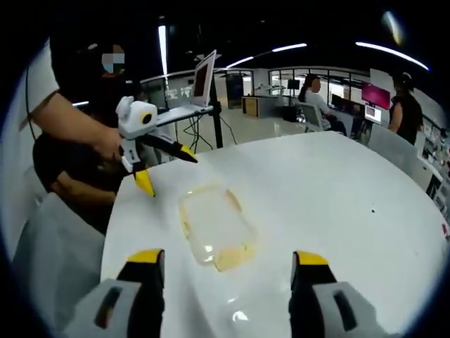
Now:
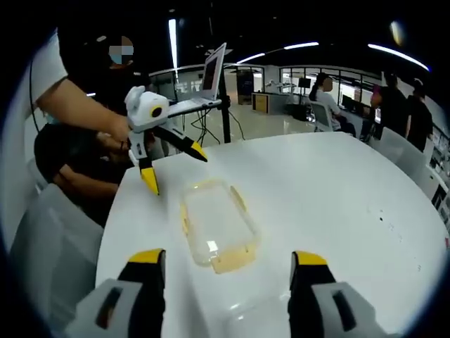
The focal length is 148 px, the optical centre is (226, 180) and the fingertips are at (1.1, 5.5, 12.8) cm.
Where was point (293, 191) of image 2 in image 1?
[287, 191]
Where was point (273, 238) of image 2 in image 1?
[270, 236]
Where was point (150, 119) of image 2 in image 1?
[141, 126]
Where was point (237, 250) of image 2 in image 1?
[236, 249]
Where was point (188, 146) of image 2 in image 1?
[178, 150]
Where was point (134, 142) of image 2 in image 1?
[127, 149]
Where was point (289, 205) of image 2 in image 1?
[284, 205]
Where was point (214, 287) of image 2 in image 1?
[215, 284]
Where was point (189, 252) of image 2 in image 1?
[190, 253]
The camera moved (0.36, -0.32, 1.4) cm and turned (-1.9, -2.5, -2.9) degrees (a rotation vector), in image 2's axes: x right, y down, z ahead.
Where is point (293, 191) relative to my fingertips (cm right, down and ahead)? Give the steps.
In image 1: (287, 191)
Lens distortion: small
Without the rotation = (287, 191) rotated by (1.9, 2.5, 2.9) degrees = (294, 190)
Parallax in x = 294 − 293 = 1 px, too small to triangulate
Estimated depth ≈ 29.9 cm
Right of the camera ≈ 14.7 cm
Down from the camera ≈ 2.5 cm
From the fingertips = (right, down, depth) − fingertips = (14.7, 2.5, 29.9) − (1.1, 5.5, 12.8) = (13.6, -3.0, 17.1) cm
Would closing now pinch that exact spot? no
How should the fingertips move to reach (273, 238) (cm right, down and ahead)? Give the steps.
In image 1: (270, 236)
Lens distortion: small
Without the rotation = (270, 236) rotated by (1.9, 2.5, 2.9) degrees = (274, 233)
Parallax in y = 233 − 238 = -5 px, too small to triangulate
Estimated depth ≈ 21.4 cm
Right of the camera ≈ 7.4 cm
Down from the camera ≈ 9.2 cm
From the fingertips = (right, down, depth) − fingertips = (7.4, 9.2, 21.4) − (1.1, 5.5, 12.8) = (6.3, 3.7, 8.6) cm
Would closing now pinch that exact spot? no
